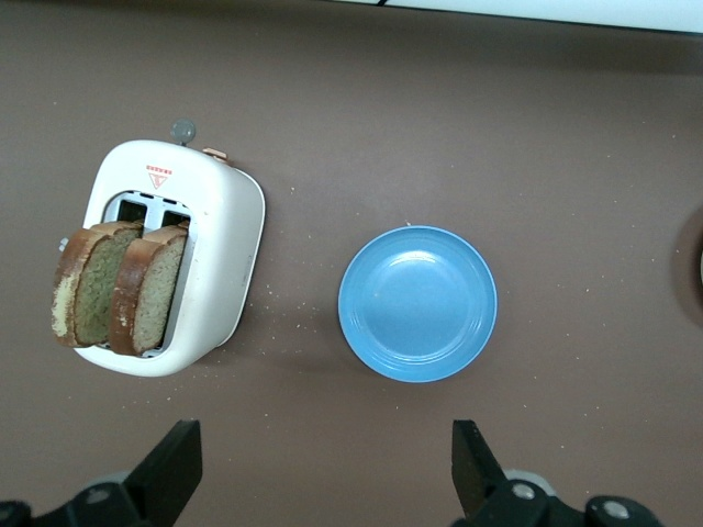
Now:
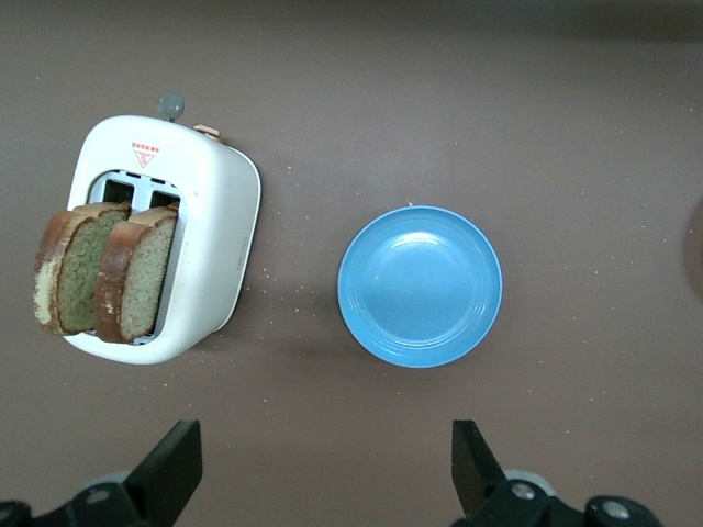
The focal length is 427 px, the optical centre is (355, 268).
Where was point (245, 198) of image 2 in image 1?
[251, 217]
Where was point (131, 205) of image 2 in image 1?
[143, 224]
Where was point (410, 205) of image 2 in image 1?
[408, 225]
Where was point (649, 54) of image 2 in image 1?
[633, 85]
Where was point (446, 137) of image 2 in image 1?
[442, 161]
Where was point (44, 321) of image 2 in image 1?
[60, 333]
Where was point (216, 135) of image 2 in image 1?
[224, 158]
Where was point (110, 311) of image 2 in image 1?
[124, 324]
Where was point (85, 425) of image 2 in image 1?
[88, 439]
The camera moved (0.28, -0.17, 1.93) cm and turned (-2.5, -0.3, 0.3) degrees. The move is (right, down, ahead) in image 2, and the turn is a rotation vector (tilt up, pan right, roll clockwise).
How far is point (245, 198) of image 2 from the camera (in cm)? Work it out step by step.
Same point in image 1: (251, 217)
Lens distortion: small
With the camera's turn undone = (251, 217) rotated by (2.5, 0.3, -0.3) degrees = (252, 199)
Shift in x = 252 - 245 = 7 px, too small to triangulate
Depth by eye ~ 44.8 cm
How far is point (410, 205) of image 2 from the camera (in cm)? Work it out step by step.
Same point in image 1: (408, 225)
Lens distortion: small
With the camera's turn undone = (408, 225) rotated by (2.5, 0.3, -0.3) degrees = (410, 206)
Shift in y = 206 - 205 = 1 px, too small to triangulate
Depth by eye ~ 52.5 cm
